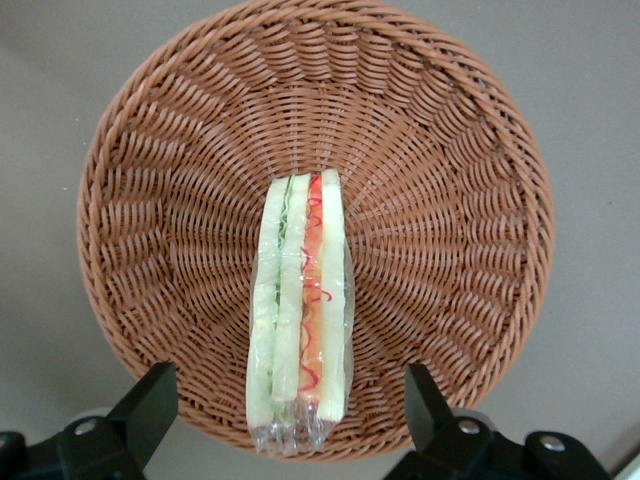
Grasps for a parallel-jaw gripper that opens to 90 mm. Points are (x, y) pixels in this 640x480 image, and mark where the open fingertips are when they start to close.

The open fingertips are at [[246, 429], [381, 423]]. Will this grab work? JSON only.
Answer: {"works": false, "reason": "off_balance"}

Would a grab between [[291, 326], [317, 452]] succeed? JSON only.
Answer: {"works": false, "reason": "slips"}

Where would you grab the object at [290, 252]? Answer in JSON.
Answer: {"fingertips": [[230, 373], [370, 329]]}

